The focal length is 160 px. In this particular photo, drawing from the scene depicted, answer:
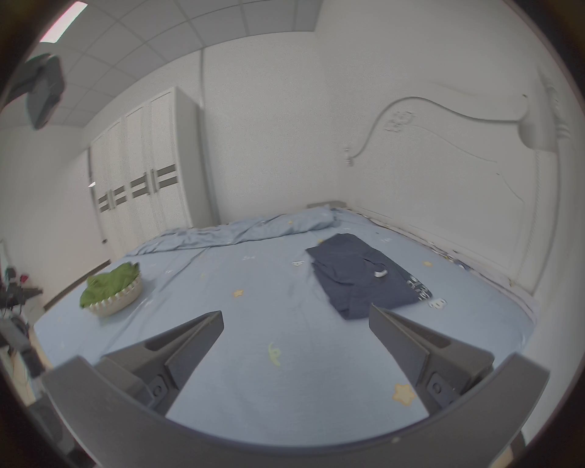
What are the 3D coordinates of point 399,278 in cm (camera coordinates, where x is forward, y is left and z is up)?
(36.1, -28.2, -11.4)

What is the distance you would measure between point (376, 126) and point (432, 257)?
0.773 metres

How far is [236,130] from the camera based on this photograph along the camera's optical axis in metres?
1.600

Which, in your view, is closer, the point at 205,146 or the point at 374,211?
the point at 374,211

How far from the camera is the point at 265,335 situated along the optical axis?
0.952 feet

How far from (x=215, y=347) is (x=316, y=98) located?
2.305 meters

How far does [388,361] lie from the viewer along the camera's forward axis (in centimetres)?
19.2

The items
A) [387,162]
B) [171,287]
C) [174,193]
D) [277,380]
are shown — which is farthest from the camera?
[174,193]

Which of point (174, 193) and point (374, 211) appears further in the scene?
point (174, 193)

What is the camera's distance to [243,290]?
44.8 cm

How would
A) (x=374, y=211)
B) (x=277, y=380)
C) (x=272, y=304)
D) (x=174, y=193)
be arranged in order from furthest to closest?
(x=174, y=193) > (x=374, y=211) > (x=272, y=304) > (x=277, y=380)

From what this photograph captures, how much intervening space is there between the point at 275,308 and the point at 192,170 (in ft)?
5.655

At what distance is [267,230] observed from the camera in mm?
916

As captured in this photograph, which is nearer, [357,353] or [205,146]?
[357,353]

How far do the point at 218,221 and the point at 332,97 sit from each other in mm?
1967

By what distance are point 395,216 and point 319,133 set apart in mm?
1432

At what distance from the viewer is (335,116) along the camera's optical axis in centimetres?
135.6

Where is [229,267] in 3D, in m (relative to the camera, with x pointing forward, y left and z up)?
(0.602, 0.250, -0.129)

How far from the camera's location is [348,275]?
0.427 metres

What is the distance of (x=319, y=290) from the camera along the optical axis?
0.408 meters

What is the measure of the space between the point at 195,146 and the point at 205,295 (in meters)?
1.822

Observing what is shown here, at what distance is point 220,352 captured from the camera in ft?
0.822

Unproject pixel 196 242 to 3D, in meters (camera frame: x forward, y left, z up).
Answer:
(0.915, 0.610, -0.047)
